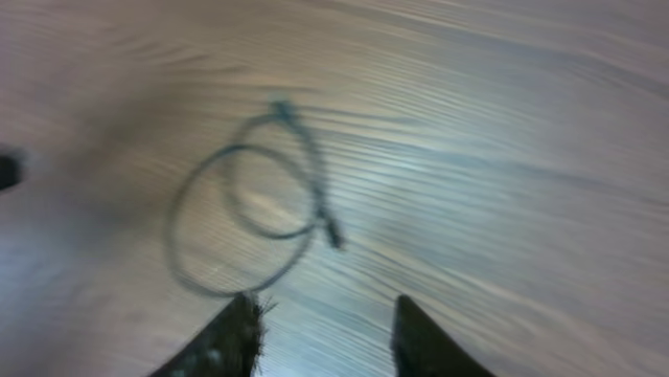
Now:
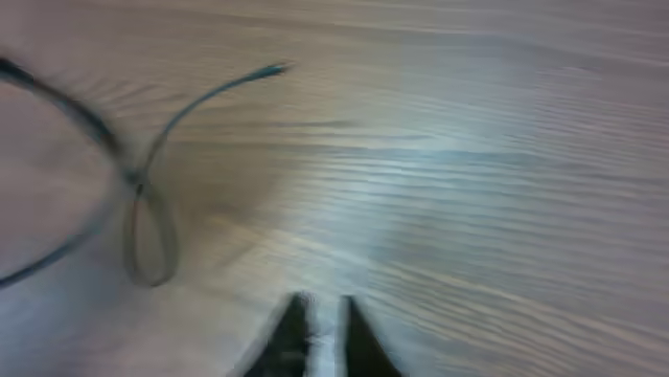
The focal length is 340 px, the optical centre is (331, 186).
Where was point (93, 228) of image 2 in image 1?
[128, 195]
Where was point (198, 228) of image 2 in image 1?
[242, 209]
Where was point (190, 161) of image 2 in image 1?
[242, 139]
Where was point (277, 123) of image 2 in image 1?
[340, 111]
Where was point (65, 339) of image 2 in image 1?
[84, 306]
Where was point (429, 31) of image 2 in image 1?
[510, 39]
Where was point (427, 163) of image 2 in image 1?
[493, 173]
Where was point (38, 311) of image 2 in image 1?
[58, 274]
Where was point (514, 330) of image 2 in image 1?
[564, 352]
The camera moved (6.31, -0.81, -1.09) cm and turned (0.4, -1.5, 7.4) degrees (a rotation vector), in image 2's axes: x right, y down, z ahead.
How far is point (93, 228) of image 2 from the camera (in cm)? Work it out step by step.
Match in image 1: (128, 195)
Lens distortion: small
With the camera's turn undone = (128, 195) rotated by (-0.4, 1.5, -7.4) degrees = (143, 222)
Parallax in x = 143 - 93 = 50 px
Pixels from centre = 143 - 331 = -188 px
Depth = (focal length × move right - pixels from centre × move ahead) / parallax = (340 × 6.31 - (-188) × (-1.09)) / 50 = (2145.4 - 204.92) / 50 = 1940.48 / 50 = 38.8 cm
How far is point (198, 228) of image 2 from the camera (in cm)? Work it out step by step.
Match in image 1: (242, 209)
Lens distortion: small
With the camera's turn undone = (242, 209) rotated by (-0.4, 1.5, -7.4) degrees = (255, 222)
Parallax in x = 255 - 198 = 57 px
Pixels from centre = 255 - 331 = -76 px
Depth = (focal length × move right - pixels from centre × move ahead) / parallax = (340 × 6.31 - (-76) × (-1.09)) / 57 = (2145.4 - 82.84) / 57 = 2062.56 / 57 = 36.2 cm
